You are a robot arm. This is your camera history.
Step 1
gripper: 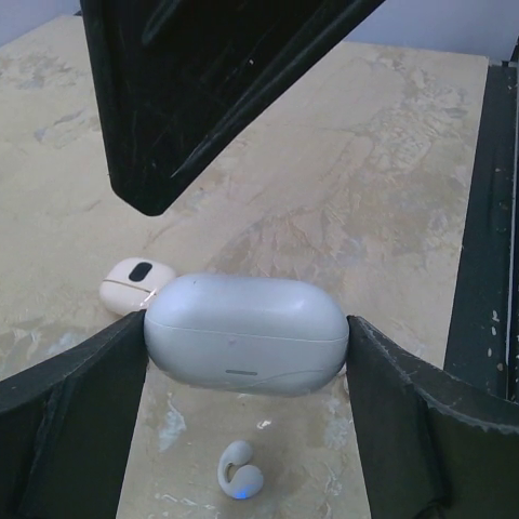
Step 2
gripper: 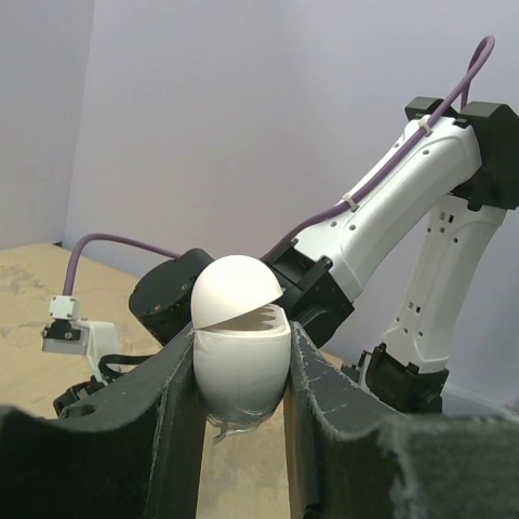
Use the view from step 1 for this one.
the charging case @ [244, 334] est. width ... 4 centimetres.
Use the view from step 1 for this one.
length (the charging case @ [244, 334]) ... 6 centimetres.
